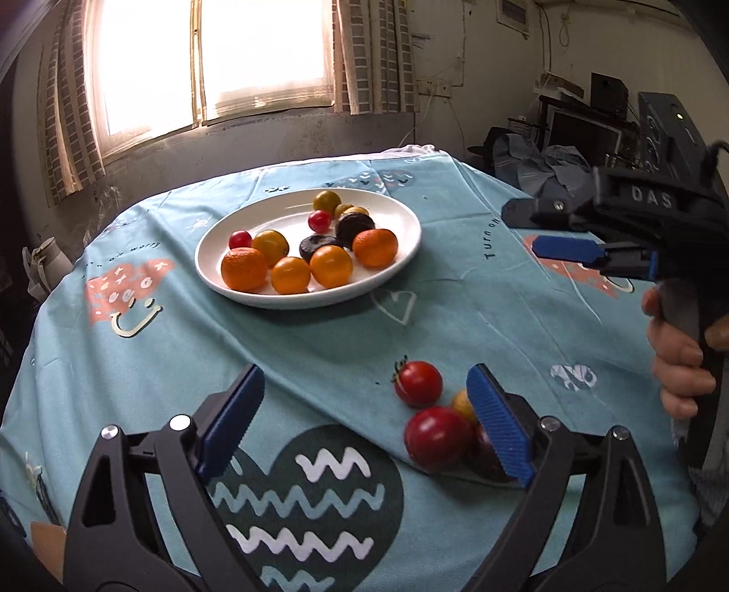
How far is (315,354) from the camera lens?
207 millimetres

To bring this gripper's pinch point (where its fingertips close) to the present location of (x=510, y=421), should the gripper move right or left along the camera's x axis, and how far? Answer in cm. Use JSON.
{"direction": "right", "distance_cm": 4.7}

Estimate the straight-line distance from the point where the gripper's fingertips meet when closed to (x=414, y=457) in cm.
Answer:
5.9

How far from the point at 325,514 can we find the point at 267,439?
62 mm

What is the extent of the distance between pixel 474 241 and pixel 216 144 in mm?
1050

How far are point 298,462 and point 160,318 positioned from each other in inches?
7.94

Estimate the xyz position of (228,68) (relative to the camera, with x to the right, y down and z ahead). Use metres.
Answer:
(-0.527, -0.855, 0.731)

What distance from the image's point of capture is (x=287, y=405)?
0.173 m

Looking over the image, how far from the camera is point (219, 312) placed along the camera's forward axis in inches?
9.22

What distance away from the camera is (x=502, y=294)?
0.816 feet

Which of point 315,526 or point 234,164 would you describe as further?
point 234,164

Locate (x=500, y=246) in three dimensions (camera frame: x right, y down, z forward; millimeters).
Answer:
(165, -52, 310)

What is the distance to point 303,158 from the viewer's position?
1.064 m

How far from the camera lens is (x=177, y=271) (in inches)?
11.04

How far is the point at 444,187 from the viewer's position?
0.444 metres

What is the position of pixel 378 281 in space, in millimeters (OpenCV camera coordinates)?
(11, -6, 226)

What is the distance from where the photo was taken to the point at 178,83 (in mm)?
661

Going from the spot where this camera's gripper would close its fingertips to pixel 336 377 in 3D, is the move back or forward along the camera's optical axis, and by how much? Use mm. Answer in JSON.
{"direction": "forward", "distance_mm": 60}

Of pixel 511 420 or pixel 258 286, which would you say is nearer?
pixel 511 420

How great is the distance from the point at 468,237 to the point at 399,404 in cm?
23.4

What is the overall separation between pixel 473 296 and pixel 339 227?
153 mm

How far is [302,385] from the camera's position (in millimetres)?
184

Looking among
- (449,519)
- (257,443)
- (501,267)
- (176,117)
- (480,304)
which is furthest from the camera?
(176,117)

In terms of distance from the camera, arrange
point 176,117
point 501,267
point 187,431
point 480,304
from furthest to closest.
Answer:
point 176,117, point 501,267, point 480,304, point 187,431

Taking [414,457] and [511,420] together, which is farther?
[414,457]

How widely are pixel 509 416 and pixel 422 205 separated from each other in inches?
14.24

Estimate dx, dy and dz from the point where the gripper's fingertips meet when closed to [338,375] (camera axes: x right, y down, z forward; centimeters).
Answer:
(-1.8, 2.7, 6.3)
